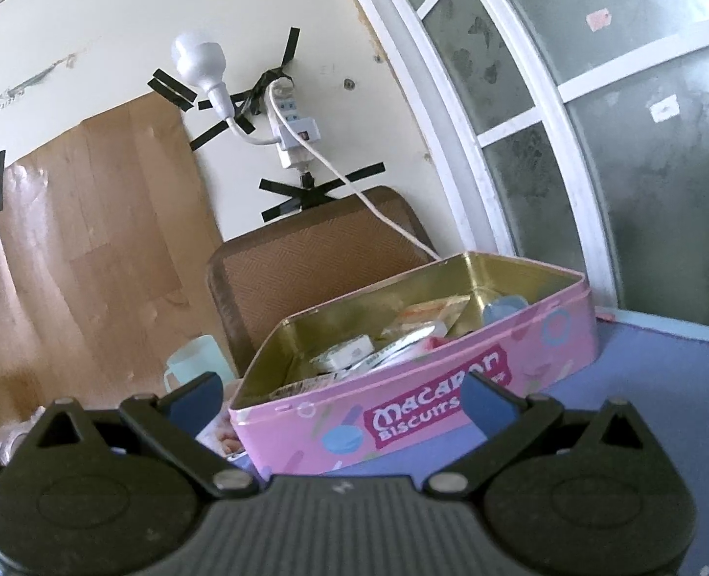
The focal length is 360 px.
Question: What distance separates pixel 419,360 from the camera in millimetres? Roughly is fine. Leave out the unit.
Answer: 229

Question: From the camera, how far is pixel 302,397 in millimetres? Roughly is fine. Leave out the unit.
Answer: 232

Question: Say the depth of the pink macaron biscuit tin @ 398,413. [millimetres] Roughly is fine. Leave out the unit.
Answer: 236

Question: Length of the straight line joining the pink macaron biscuit tin @ 398,413 and pixel 419,360 in millimetres? Roughly is fine. Leave out the unit.
Answer: 41

Question: Based on this photo, what's the distance between pixel 384,424 and pixel 464,159 in millimetres? Roughly is fine. Leave out the unit.
Answer: 537

Question: Let me check the distance from pixel 302,397 to pixel 122,107. [millimetres] Roughly is fine. Leave out the unit.
Answer: 587

Question: Is pixel 384,424 farther from the camera than pixel 502,244, or is it the other way around?
Answer: pixel 502,244

